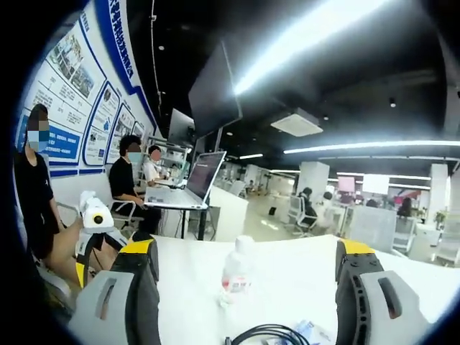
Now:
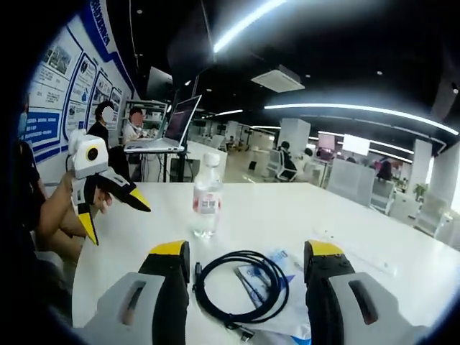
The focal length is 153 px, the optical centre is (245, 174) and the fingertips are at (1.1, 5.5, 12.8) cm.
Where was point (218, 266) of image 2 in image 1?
[246, 339]
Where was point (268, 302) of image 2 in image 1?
out of view
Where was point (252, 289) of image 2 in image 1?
out of view
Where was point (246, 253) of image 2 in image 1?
[273, 326]
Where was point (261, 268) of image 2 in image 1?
[288, 340]
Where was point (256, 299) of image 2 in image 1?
out of view
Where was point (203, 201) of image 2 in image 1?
[234, 283]
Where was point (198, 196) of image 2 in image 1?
[229, 277]
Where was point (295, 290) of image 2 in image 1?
out of view
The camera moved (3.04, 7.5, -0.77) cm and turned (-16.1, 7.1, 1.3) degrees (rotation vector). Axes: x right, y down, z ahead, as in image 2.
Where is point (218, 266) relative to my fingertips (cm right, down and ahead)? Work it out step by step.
In image 1: (246, 339)
Lens distortion: too large to triangulate
Estimated depth ≈ 22.9 cm
Right of the camera ≈ -4.7 cm
Down from the camera ≈ 16.0 cm
Offset = (right, down, depth) − fingertips = (-4.7, 16.0, 22.9) − (1.1, 5.5, 12.8) = (-5.8, 10.5, 10.1) cm
Between the fingers? no
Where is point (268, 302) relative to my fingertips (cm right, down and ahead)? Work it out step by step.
In image 1: out of view, so can't triangulate
Estimated depth ≈ 15.5 cm
Right of the camera ≈ 3.1 cm
Down from the camera ≈ 17.7 cm
Offset = (right, down, depth) − fingertips = (3.1, 17.7, 15.5) − (1.1, 5.5, 12.8) = (2.0, 12.2, 2.7) cm
Between the fingers? no
